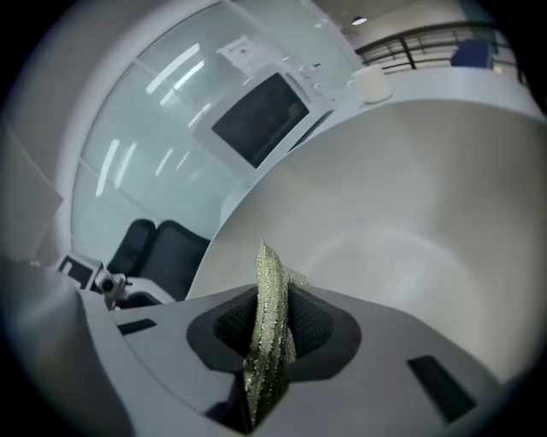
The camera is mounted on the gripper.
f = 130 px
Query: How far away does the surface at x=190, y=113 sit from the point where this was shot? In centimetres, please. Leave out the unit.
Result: 80.4
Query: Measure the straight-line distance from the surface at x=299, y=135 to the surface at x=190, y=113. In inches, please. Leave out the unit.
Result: 44.8
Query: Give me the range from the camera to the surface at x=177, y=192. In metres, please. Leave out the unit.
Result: 1.038
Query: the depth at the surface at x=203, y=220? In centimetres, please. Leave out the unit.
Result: 124.4
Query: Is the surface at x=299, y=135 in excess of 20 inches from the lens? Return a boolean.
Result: False
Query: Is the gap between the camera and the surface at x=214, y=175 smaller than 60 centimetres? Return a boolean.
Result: False
